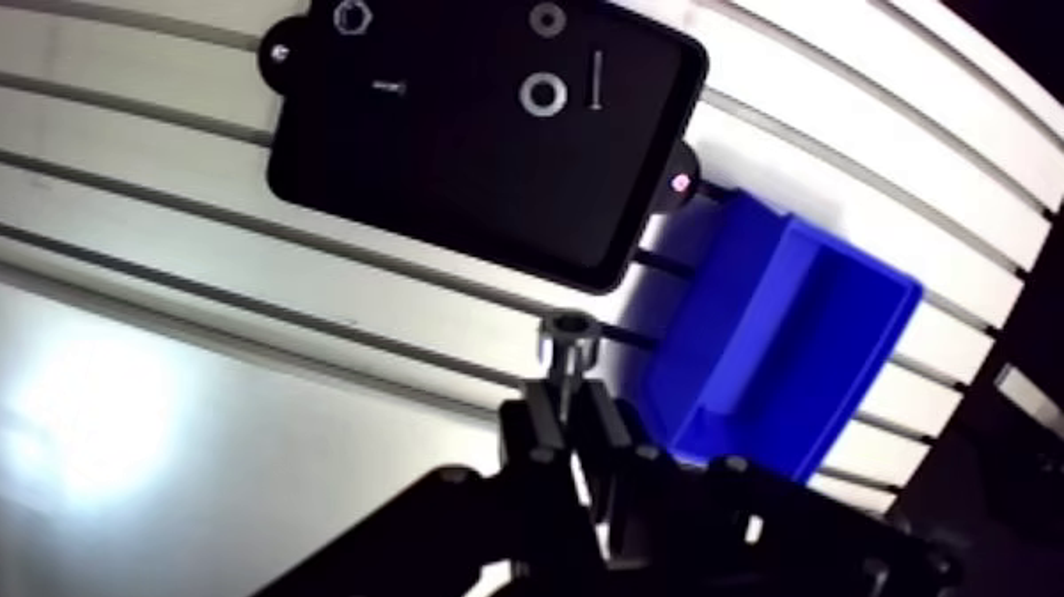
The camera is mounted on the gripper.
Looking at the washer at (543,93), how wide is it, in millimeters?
approx. 24 mm
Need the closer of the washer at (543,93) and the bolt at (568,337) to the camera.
the bolt
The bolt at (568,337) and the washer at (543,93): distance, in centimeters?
approx. 21.2 cm
